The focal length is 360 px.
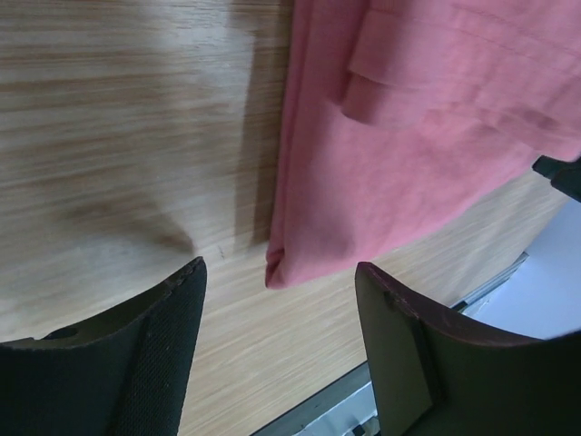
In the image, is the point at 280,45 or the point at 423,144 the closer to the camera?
the point at 280,45

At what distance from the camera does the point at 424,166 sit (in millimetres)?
166

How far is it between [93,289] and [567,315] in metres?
0.845

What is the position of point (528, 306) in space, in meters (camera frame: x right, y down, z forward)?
(0.505, 0.184, 0.750)

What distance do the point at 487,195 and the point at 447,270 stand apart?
0.124 meters

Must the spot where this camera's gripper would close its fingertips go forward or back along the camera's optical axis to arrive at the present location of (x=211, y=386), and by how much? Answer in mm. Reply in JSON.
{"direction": "forward", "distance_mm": 103}

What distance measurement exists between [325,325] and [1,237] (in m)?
0.246

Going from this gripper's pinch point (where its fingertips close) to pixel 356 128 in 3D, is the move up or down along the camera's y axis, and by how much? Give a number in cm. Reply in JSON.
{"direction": "up", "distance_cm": 5.1}

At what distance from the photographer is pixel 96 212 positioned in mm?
113

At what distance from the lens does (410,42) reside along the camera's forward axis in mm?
93

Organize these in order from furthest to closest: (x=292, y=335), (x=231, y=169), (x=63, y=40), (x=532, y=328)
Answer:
(x=532, y=328)
(x=292, y=335)
(x=231, y=169)
(x=63, y=40)

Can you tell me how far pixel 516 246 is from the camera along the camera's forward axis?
0.578m

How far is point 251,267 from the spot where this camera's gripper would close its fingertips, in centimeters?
3.9

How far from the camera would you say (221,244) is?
0.159 m

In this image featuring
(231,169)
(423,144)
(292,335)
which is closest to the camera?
(231,169)

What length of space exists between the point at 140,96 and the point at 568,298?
83.9cm

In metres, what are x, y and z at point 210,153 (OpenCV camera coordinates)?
(-0.028, -0.023, 0.124)

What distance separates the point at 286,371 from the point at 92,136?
0.925 ft

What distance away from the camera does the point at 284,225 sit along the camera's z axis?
15.1 centimetres

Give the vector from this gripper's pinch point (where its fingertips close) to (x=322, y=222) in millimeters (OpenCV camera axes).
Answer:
(16, -17, 0)

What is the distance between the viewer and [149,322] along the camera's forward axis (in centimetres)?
8.4

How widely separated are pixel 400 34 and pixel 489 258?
1.678ft

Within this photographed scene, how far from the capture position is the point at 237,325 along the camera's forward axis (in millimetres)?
214

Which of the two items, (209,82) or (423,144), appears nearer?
(209,82)

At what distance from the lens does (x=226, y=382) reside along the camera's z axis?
261mm

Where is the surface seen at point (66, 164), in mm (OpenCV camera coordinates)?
(-63, -15, 99)

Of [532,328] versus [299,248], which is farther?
[532,328]
